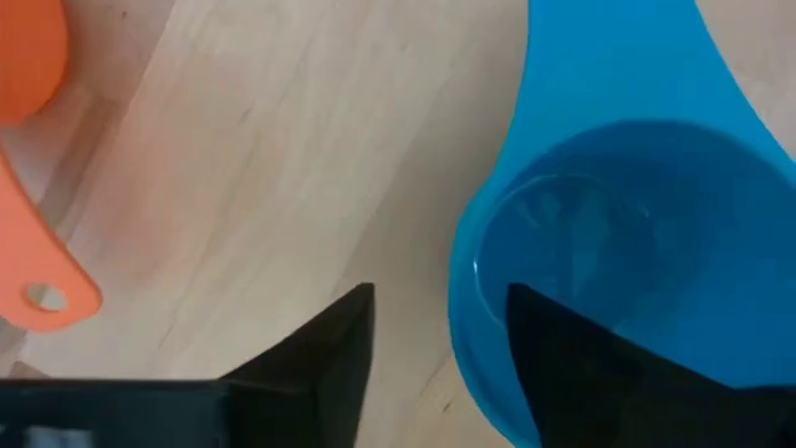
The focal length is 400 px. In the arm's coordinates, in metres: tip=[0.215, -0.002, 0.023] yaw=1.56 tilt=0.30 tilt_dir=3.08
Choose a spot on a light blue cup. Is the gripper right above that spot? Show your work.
Light blue cup: at (631, 212)
Spot straight below the gripper: (428, 277)
Gap right in the image ≈ 0.067 m
Gap up in the image ≈ 0.024 m
Image right, in the arm's axes = (cos(yaw), sin(yaw)) = (cos(1.56), sin(1.56)) = (0.011, 1.000)
Image up, in the arm's axes = (-sin(yaw), cos(yaw)) = (-1.000, 0.011)
Move = gap right × image right + gap up × image up = 0.067 × (0.011, 1.000) + 0.024 × (-1.000, 0.011) = (-0.023, 0.067) m
Target = tip + move = (0.215, -0.002) + (-0.023, 0.067) = (0.192, 0.065) m
Distance to move = √((-0.023)² + 0.067²) = 0.071 m
Lined up (within 0.02 m)? 0.071 ≥ 0.02, so no
